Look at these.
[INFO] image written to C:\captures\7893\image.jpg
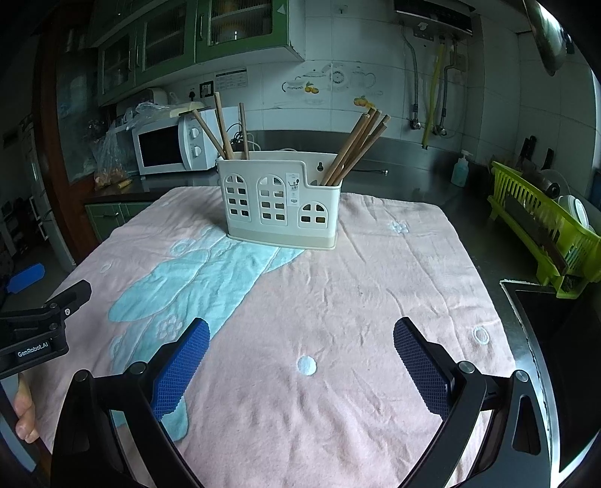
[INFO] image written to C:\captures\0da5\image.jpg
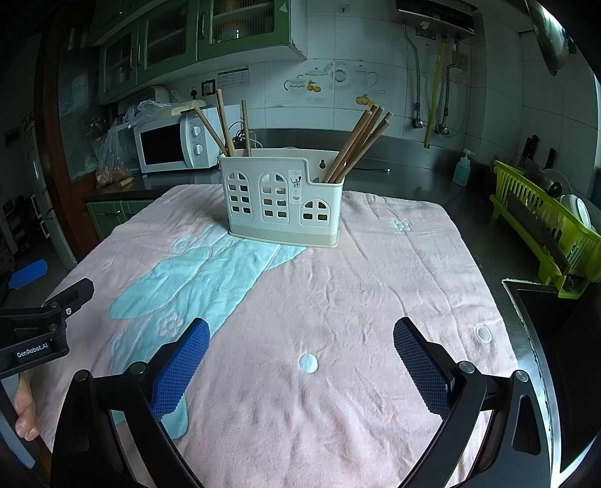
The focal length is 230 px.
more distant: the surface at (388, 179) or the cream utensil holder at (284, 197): the surface at (388, 179)
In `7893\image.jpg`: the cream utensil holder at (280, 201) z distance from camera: 33.4 cm
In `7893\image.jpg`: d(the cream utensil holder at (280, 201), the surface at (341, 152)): 11.9 cm
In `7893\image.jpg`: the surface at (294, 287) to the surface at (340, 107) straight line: 94.2 cm
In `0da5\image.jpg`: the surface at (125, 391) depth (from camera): 4.5 cm
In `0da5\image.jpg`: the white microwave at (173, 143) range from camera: 76.2 cm
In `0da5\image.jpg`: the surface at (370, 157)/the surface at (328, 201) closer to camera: the surface at (328, 201)
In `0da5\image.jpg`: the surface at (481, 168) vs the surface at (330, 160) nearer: the surface at (330, 160)
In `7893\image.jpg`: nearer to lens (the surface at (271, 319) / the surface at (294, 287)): the surface at (271, 319)
